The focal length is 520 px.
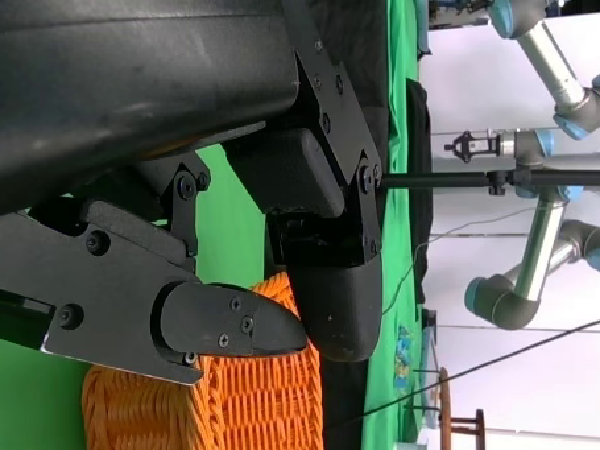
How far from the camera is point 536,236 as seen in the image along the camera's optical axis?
4.797 ft

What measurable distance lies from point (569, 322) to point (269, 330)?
2.19m

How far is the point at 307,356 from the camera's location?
0.40 metres

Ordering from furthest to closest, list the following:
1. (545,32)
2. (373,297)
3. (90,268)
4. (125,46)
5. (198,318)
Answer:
(545,32)
(373,297)
(198,318)
(90,268)
(125,46)

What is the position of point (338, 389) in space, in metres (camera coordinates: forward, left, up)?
(0.884, -0.066, -0.285)

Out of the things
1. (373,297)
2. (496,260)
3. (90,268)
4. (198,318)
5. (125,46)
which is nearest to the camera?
(125,46)

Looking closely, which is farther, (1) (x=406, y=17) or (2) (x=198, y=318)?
(1) (x=406, y=17)

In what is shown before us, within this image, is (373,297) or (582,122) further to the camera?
(582,122)

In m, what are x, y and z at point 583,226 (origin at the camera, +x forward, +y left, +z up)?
(1.740, -0.967, -0.005)

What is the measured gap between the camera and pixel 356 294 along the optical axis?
0.14 m

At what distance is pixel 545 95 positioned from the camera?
1.98 metres

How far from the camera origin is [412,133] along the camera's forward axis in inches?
47.15

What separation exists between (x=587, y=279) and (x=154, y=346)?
220.7 cm

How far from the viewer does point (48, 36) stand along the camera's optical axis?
2.13 inches

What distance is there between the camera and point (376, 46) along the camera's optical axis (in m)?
0.89

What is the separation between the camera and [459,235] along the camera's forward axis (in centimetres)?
205.0

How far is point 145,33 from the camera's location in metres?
0.06

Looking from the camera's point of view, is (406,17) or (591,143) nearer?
(406,17)

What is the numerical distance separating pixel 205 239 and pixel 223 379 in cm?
10.7

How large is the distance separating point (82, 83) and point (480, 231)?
2104 mm

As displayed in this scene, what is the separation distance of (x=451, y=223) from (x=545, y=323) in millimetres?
552

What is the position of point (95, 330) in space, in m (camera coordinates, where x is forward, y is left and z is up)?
(0.086, 0.034, -0.018)

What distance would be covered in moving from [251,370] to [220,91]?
33.9 cm
